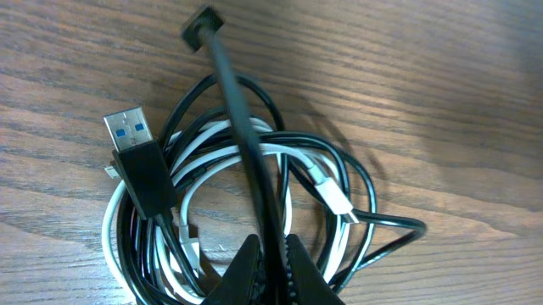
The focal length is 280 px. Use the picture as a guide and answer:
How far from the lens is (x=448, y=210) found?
192mm

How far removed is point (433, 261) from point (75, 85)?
0.767 feet

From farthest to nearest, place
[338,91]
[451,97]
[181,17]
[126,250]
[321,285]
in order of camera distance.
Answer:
[451,97]
[338,91]
[181,17]
[126,250]
[321,285]

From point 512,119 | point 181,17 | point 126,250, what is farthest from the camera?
point 512,119

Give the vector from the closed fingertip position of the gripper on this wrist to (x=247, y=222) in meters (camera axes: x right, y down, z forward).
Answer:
(-0.013, 0.003, 0.052)

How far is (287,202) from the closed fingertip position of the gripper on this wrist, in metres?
0.055

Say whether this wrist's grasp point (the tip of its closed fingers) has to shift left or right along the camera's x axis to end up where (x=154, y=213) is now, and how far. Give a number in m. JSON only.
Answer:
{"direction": "left", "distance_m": 0.043}

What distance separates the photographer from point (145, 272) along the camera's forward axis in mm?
115

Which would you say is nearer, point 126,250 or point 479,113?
point 126,250

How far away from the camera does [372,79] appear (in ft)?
0.562

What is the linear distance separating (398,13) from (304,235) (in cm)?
15.3

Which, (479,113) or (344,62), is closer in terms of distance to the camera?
(344,62)

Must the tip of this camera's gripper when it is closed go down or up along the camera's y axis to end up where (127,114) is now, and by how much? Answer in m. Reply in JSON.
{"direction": "up", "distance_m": 0.046}

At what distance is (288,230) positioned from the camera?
0.492 feet

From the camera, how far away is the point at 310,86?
158 mm

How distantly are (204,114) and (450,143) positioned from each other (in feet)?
0.556

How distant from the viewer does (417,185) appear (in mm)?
183

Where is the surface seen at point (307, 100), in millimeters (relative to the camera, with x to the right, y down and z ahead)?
(19, -30, 158)

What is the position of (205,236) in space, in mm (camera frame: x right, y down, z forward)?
(-35, 43, 140)

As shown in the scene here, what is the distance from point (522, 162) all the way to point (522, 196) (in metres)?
0.028

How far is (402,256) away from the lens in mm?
180

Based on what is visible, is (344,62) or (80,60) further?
(344,62)

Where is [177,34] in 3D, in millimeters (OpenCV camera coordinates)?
(-47, -59, 136)

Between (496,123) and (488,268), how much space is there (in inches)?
4.34

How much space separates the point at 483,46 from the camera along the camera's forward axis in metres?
0.202

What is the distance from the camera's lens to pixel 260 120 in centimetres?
13.9

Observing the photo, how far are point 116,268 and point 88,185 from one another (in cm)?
3.9
